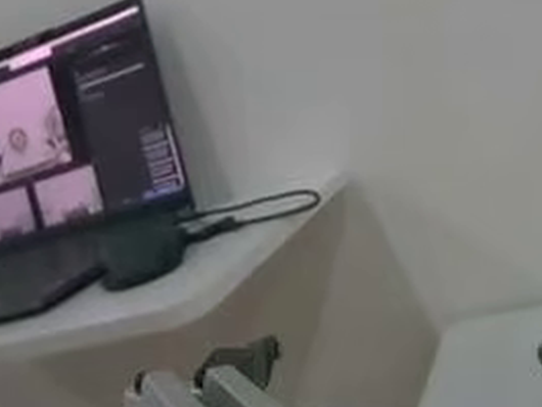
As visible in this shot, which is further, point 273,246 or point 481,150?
point 481,150

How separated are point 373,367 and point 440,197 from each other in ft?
0.777

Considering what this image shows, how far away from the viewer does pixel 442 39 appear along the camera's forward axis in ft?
2.218

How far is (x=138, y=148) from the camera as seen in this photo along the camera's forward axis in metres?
0.814

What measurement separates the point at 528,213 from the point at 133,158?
454 millimetres

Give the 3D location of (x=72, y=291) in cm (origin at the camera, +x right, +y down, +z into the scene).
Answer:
(-16.5, 7.4, 61.0)

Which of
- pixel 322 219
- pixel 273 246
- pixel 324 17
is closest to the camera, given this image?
pixel 273 246

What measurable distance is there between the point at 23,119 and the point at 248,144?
284 millimetres

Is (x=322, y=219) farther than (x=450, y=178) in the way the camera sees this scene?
Yes

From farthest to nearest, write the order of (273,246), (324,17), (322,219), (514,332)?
(322,219)
(324,17)
(514,332)
(273,246)

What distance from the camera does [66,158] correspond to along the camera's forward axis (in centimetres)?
85.8

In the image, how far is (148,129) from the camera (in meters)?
0.805

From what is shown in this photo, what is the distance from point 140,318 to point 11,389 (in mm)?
710

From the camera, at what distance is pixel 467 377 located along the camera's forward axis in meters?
0.627

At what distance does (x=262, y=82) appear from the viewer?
2.538 feet

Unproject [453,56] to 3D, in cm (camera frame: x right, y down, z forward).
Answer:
(18.9, -15.3, 67.7)

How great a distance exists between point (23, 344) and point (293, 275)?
1.181 ft

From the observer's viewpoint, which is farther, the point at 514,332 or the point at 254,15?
the point at 254,15

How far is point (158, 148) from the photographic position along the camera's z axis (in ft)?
2.637

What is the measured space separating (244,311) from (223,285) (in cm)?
38.1

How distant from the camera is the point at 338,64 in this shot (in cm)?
73.0

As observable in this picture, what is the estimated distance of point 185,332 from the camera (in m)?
0.927

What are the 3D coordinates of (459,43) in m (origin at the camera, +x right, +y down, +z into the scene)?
(0.194, -0.165, 0.670)
